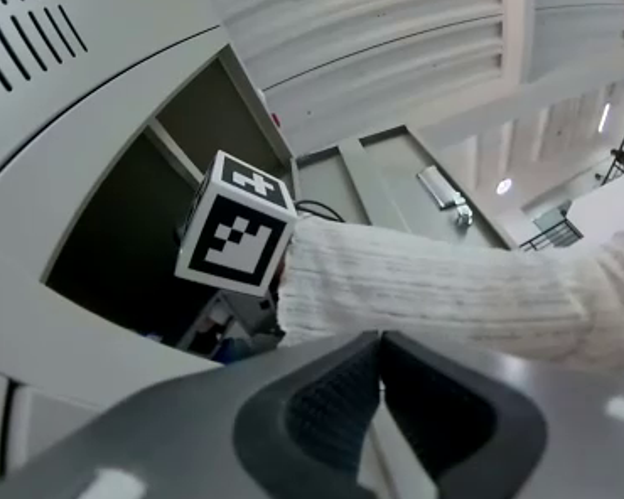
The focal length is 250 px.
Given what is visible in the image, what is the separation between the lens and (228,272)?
0.558 feet

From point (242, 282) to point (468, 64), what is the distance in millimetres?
1756

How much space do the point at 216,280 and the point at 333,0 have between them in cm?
132.8

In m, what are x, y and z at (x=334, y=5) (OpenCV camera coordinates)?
(0.046, -1.112, 0.855)

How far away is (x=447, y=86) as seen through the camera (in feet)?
3.997

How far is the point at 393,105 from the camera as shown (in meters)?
1.309

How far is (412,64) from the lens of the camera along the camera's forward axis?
43.60 inches

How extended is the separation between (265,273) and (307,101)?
1346 millimetres

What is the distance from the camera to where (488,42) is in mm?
970

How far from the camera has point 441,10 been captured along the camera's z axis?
2.794 ft

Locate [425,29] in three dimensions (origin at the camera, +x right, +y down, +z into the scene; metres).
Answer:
(0.555, -1.164, 0.942)

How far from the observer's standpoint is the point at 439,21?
89.8 cm

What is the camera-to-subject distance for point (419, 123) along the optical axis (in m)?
1.268

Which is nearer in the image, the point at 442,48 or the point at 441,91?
the point at 442,48

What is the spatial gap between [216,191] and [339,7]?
130.4 cm

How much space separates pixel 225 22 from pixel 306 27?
0.377 metres

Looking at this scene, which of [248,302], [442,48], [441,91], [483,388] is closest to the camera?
[483,388]

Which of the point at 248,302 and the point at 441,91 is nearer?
the point at 248,302

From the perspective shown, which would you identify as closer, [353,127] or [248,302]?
[248,302]

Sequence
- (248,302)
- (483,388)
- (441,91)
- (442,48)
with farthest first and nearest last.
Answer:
(441,91), (442,48), (248,302), (483,388)

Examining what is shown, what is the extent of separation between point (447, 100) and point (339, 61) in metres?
0.753

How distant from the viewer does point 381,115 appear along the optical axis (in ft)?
4.464

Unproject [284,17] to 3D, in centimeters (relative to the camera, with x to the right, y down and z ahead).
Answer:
(-18.4, -103.4, 88.9)
